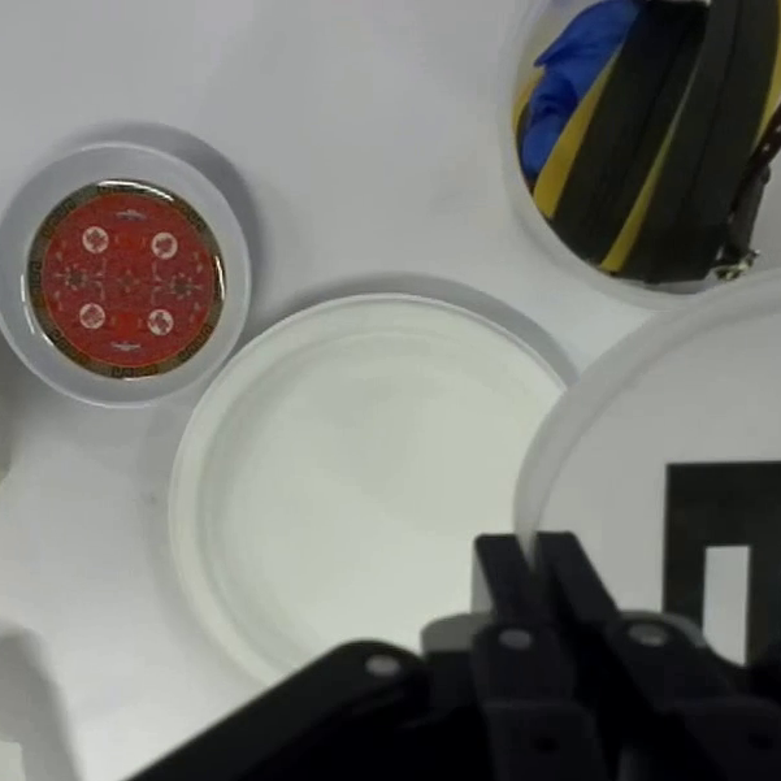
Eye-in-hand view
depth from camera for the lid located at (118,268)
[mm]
Around 326 mm.

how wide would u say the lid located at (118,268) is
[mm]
87 mm

